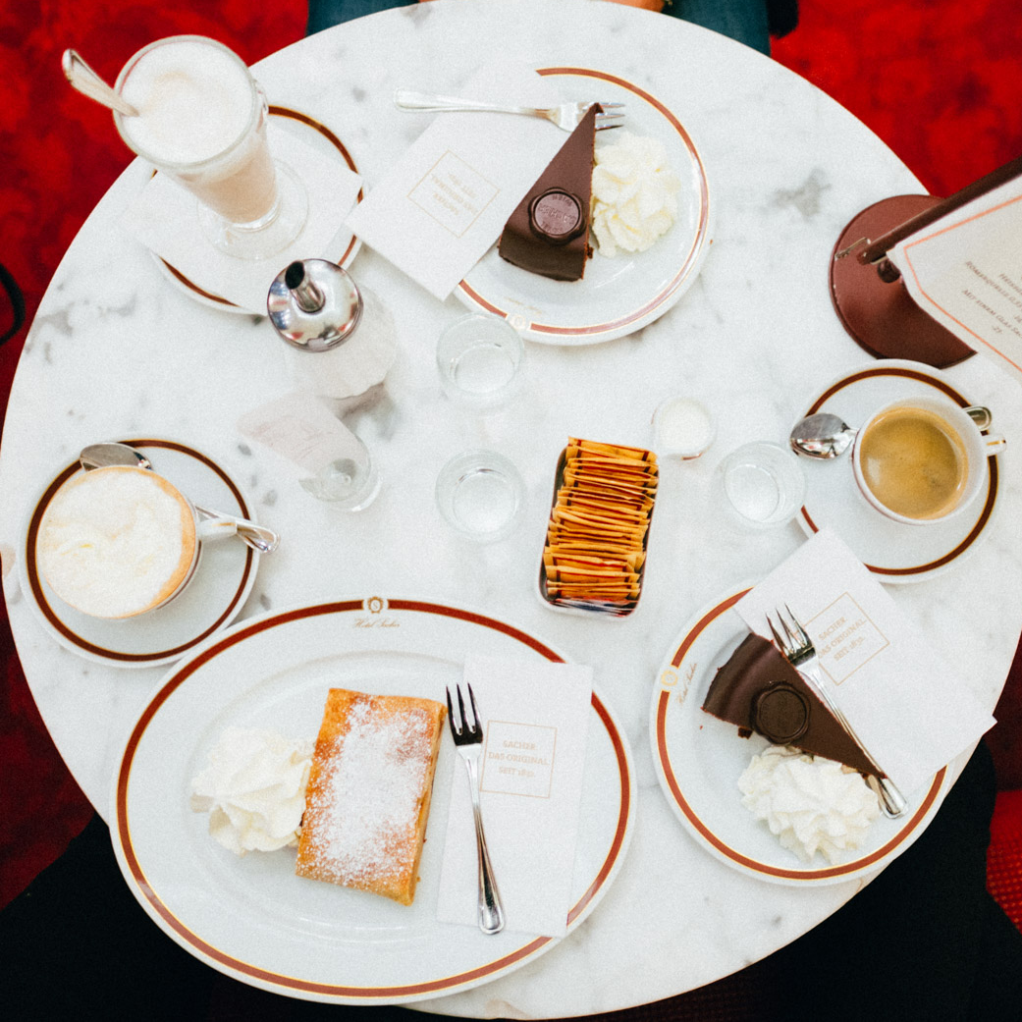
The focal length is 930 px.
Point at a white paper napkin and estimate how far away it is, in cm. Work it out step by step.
Pixel: (520, 792)
Endpoints: (509, 929), (536, 662)
Span in the image = sqrt((536 - 509)^2 + (929 - 662)^2) = 268 px
Physical span ≈ 16.5 cm
Distance = focal length * physical span / span in the image = 930 * 16.5 / 268 = 57.3 cm
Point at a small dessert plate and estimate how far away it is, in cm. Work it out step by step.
Pixel: (726, 759)
Endpoints: (657, 680), (865, 877)
Span in the image = sqrt((865 - 657)^2 + (877 - 680)^2) = 286 px
Physical span ≈ 17.7 cm
Distance = focal length * physical span / span in the image = 930 * 17.7 / 286 = 57.6 cm
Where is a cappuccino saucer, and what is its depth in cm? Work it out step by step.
Pixel: (180, 613)
Endpoints: (71, 650), (242, 492)
Span in the image = sqrt((242 - 71)^2 + (650 - 492)^2) = 233 px
Physical span ≈ 14.6 cm
Distance = focal length * physical span / span in the image = 930 * 14.6 / 233 = 58.3 cm
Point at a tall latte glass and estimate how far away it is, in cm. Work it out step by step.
Pixel: (212, 142)
Endpoints: (150, 44), (282, 249)
Span in the image = sqrt((282 - 150)^2 + (249 - 44)^2) = 244 px
Physical span ≈ 14.7 cm
Distance = focal length * physical span / span in the image = 930 * 14.7 / 244 = 56.0 cm
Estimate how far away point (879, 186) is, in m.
0.642
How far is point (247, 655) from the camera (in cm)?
57.2
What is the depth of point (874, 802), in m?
0.562
